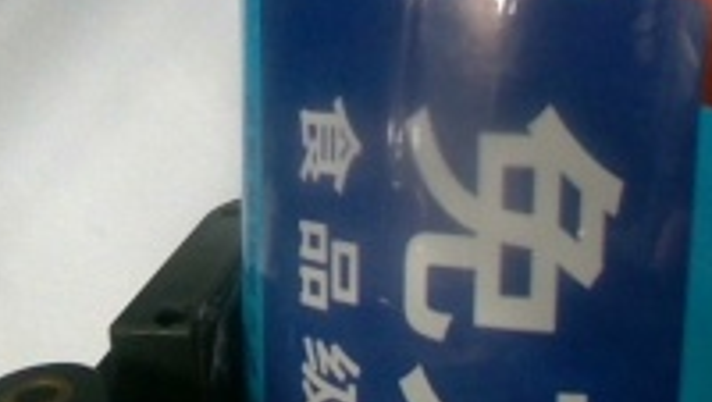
The spot at (44, 179) to the point at (550, 225), how far? Give it in centimetres. -> ~17.4 cm
Could you estimate how far the spot at (350, 233) is from the camera? Give it in centimetres. -> ~6.2 cm
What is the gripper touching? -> The black gripper part appears to be against the blue package, though a firm grip can't be confirmed.
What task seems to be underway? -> The robot seems to be picking up or handling a blue package with Chinese text.
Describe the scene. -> A glossy dark blue package with light blue edges and large white Chinese characters fills much of the view, with its text turned sideways. A black mechanical part sits at the lower left, against a plain whitish background. A bit of red shows at the upper right edge.
what depth is the spot at (40, 90) at
Give it in centimetres. -> ~20.8 cm
Where along the depth axis is the point at (550, 225), counting from the camera? Give it in centimetres. -> ~5.6 cm
